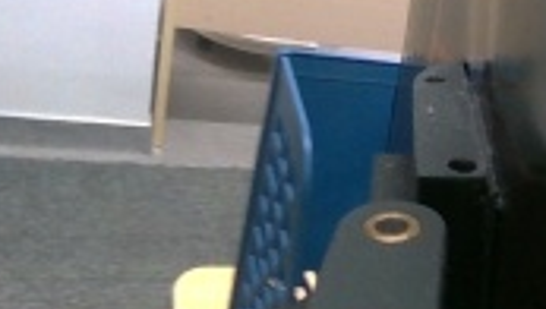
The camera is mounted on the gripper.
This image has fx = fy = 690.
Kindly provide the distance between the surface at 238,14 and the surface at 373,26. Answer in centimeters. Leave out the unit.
32.4

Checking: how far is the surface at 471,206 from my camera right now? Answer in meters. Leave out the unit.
0.084

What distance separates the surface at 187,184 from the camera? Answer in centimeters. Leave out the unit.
166.5

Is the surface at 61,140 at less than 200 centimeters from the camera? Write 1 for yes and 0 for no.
1

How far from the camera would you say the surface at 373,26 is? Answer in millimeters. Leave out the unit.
1639

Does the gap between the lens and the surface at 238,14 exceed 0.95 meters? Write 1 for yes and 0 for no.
1

